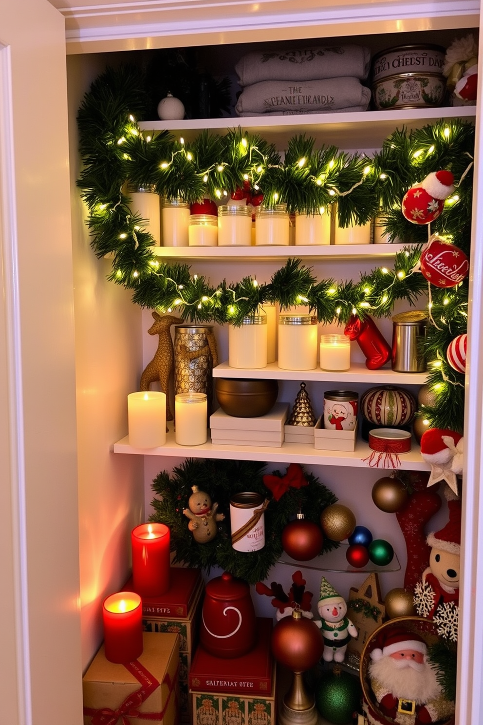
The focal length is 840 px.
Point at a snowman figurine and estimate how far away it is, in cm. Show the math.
Position in the image: (334, 622)
Opposite edges: (325, 576), (340, 661)
Apparent size = √((340 - 325)² + (661 - 576)²) = 86 px
Real size ≈ 16.9 cm
Depth = focal length · real size / apparent size = 840 · 16.9 / 86 = 165.1 cm
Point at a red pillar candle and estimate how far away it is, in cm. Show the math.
Position in the image: (151, 559)
Opposite edges: (150, 524), (151, 596)
Apparent size = √((151 - 150)² + (596 - 524)²) = 72 px
Real size ≈ 14.6 cm
Depth = focal length · real size / apparent size = 840 · 14.6 / 72 = 170.3 cm
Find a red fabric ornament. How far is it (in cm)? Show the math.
Position in the image: (416, 527)
Opposite edges: (411, 588), (423, 473)
Apparent size = √((423 - 411)² + (588 - 473)²) = 116 px
Real size ≈ 22.6 cm
Depth = focal length · real size / apparent size = 840 · 22.6 / 116 = 163.7 cm
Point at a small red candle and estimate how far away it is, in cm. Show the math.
Position in the image: (122, 627)
Opposite edges: (121, 663), (123, 591)
Apparent size = √((123 - 121)² + (663 - 591)²) = 72 px
Real size ≈ 13.2 cm
Depth = focal length · real size / apparent size = 840 · 13.2 / 72 = 154.0 cm
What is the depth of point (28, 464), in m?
1.141
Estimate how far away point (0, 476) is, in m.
1.104
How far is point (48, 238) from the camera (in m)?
1.177
